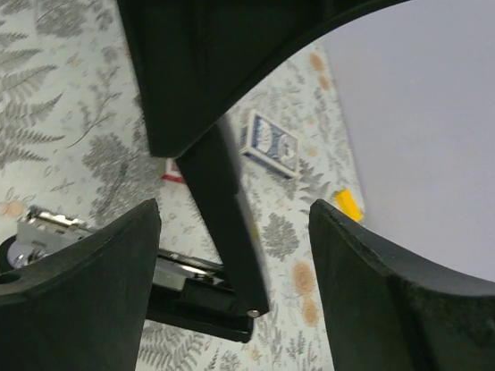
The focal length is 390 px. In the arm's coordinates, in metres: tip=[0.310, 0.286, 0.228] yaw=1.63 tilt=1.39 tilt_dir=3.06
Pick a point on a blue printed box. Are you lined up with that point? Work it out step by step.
Blue printed box: pixel (273, 144)
Spot straight below the gripper: (59, 283)
Gap right in the picture ≈ 0.225 m
Gap up in the picture ≈ 0.197 m
Picture right, in the arm's axes = (cos(yaw), sin(yaw)) = (cos(1.63), sin(1.63)) = (-0.059, 0.998)
Picture up, in the arm's axes = (-sin(yaw), cos(yaw)) = (-0.998, -0.059)
Move = gap right × picture right + gap up × picture up = 0.225 × (-0.059, 0.998) + 0.197 × (-0.998, -0.059) = (-0.210, 0.213) m
Goal = tip + move = (0.310, 0.286) + (-0.210, 0.213) = (0.100, 0.499) m
Length of the move = √((-0.210)² + 0.213²) = 0.299 m
Lined up (within 0.02 m)? 0.299 ≥ 0.02, so no
